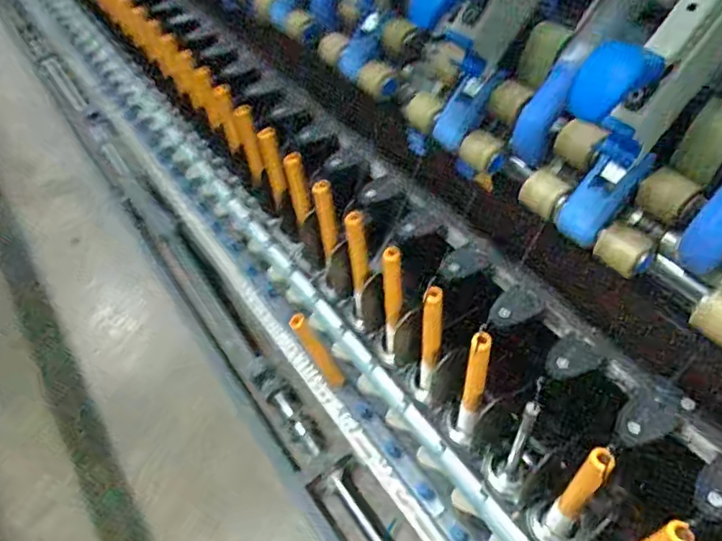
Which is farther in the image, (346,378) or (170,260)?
(170,260)

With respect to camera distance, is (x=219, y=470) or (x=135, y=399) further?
(x=135, y=399)

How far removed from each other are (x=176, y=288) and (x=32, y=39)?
1.413 metres

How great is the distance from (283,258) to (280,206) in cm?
8.7

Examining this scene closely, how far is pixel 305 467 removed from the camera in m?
1.339

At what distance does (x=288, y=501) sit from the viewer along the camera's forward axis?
1.333 meters

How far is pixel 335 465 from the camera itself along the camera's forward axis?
51.99 inches

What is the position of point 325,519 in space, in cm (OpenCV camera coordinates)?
(-8.5, 58.9, 130.6)

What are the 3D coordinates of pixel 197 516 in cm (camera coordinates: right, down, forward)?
(-40.9, 61.6, 138.1)

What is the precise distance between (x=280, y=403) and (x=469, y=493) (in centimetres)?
87.6

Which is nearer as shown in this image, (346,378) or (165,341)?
(346,378)

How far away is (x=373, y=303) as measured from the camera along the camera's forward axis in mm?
723

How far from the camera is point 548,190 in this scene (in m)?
0.397

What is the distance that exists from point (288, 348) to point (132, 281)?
914mm

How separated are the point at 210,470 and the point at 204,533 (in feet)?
0.502

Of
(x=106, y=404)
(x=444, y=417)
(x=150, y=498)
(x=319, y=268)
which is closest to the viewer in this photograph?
(x=444, y=417)

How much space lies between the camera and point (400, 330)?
669mm

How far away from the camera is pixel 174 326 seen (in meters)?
1.676

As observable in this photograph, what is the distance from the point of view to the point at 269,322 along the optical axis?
3.643 feet

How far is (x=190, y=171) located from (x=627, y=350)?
85.5cm

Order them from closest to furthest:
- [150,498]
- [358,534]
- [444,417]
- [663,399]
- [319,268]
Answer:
[663,399] < [444,417] < [319,268] < [358,534] < [150,498]

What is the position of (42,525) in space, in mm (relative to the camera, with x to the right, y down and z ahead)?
(-780, 626, 1351)

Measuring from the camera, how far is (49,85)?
2.271 m
